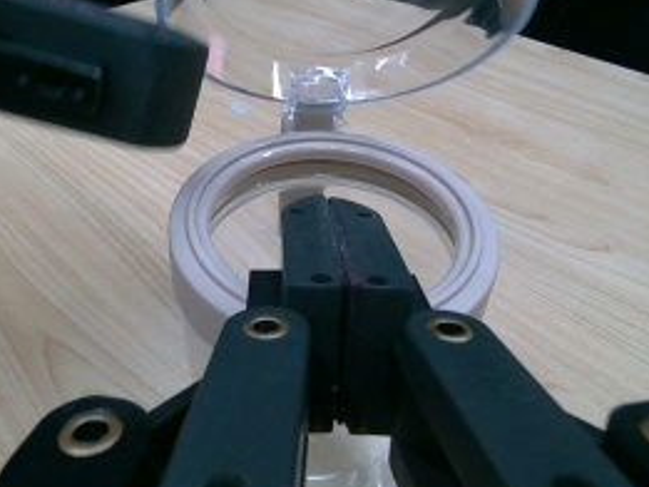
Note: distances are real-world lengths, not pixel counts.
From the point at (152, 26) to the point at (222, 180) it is 45 mm.
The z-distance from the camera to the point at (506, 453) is 54 mm.
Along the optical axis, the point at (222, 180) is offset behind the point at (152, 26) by 36 mm.
